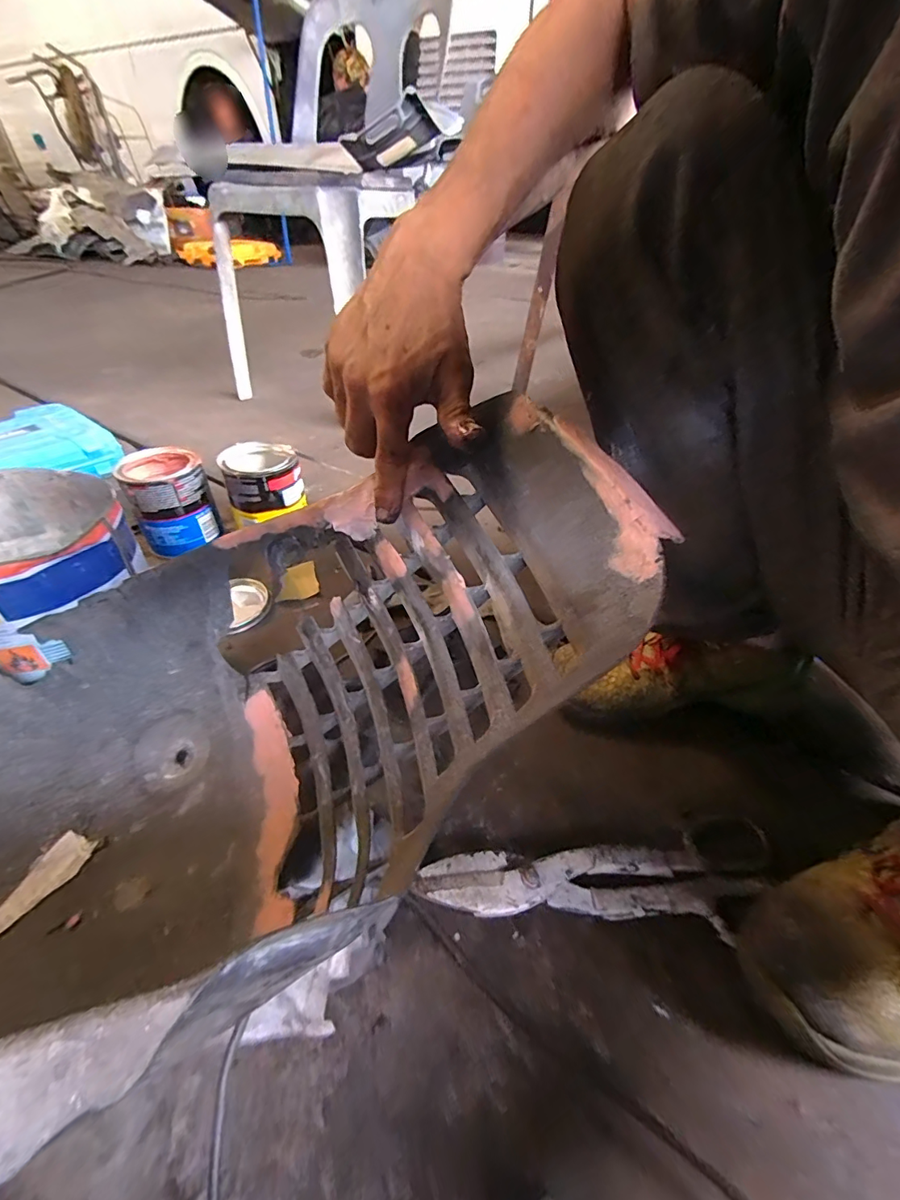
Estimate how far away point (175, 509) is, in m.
0.62
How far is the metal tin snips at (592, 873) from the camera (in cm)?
35.5
